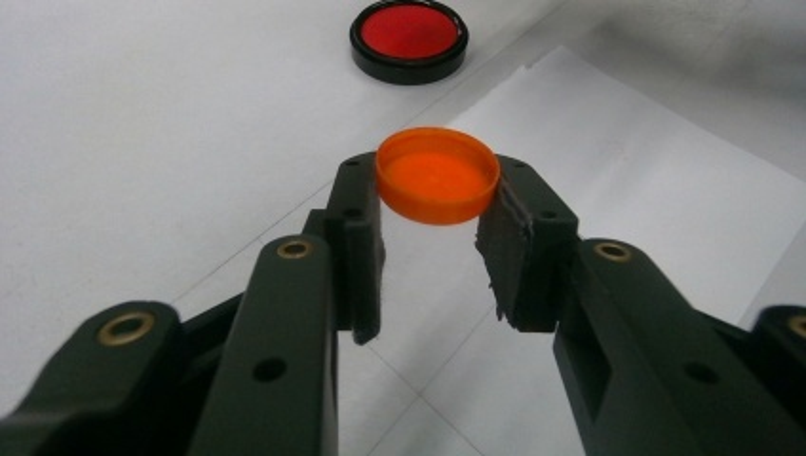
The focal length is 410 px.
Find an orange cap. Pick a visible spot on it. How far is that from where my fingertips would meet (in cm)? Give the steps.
Where the fingertips would meet: at (421, 210), depth ≈ 10.8 cm
Orange cap: at (438, 175), depth ≈ 11.2 cm
Ahead = object depth − fingertip depth = 11.2 − 10.8 = 0.4 cm
Right of the fingertips ≈ 0.5 cm
Down from the fingertips ≈ -1.0 cm
Total distance = √(ahead² + right² + down²) = √(0.4² + 0.5² + (-1.0)²) = 1.2 cm
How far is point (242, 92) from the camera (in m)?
0.23
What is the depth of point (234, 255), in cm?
17.1
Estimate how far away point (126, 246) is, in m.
0.17
